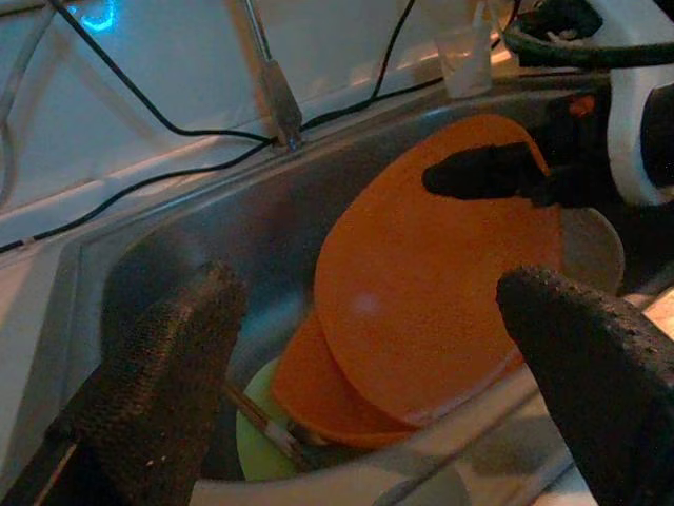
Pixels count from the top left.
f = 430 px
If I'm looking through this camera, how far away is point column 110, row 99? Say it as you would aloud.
Four hundred thirty-four millimetres

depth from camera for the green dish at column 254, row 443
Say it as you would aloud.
Three hundred fifty millimetres

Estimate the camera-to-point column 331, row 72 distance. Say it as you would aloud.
Five hundred fifty-nine millimetres

